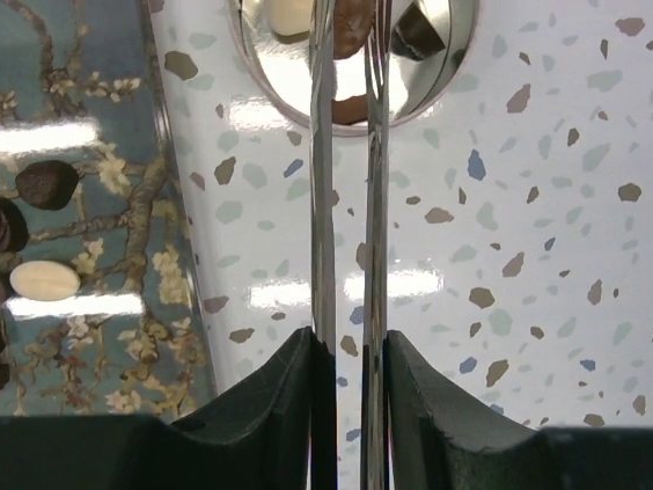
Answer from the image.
Which lateral direction should the end effector move to line up with the tray located at (68,89)?
a. left b. right
Answer: a.
how far and which way, in camera directions (left/right, up/down, forward/back), is the tray located at (68,89) from the brown chocolate located at (1,228)?
a. 4 centimetres to the right, 9 centimetres down, 0 centimetres back b. 4 centimetres to the left, 9 centimetres up, 0 centimetres back c. 4 centimetres to the left, 9 centimetres down, 0 centimetres back d. 4 centimetres to the right, 9 centimetres up, 0 centimetres back
Answer: d.
